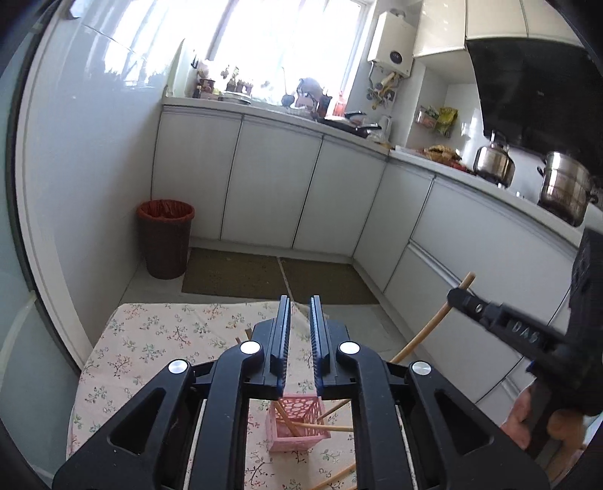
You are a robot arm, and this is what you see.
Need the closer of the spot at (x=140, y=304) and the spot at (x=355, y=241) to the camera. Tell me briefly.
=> The spot at (x=140, y=304) sits closer.
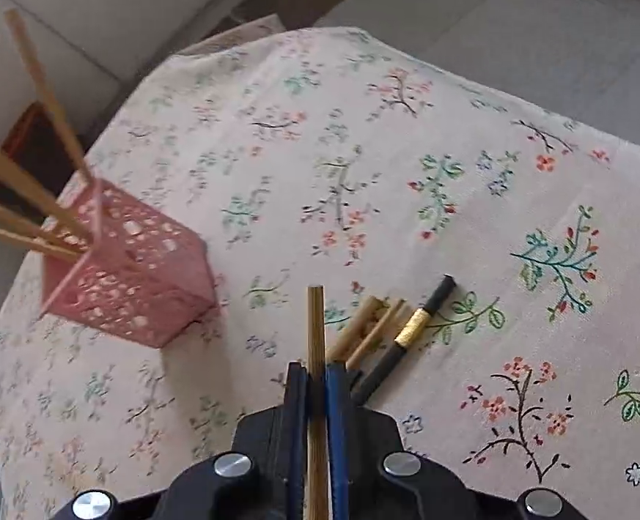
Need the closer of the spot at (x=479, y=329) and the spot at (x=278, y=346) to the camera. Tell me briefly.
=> The spot at (x=479, y=329) sits closer.
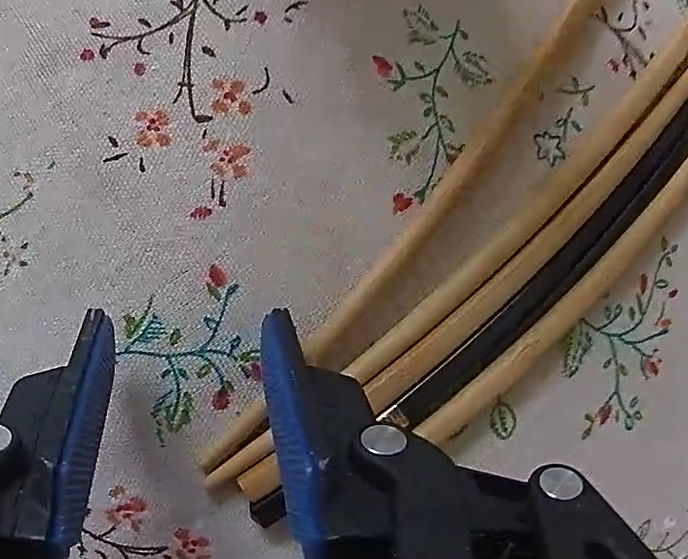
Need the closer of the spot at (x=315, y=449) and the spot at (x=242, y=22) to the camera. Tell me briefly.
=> The spot at (x=315, y=449) sits closer.
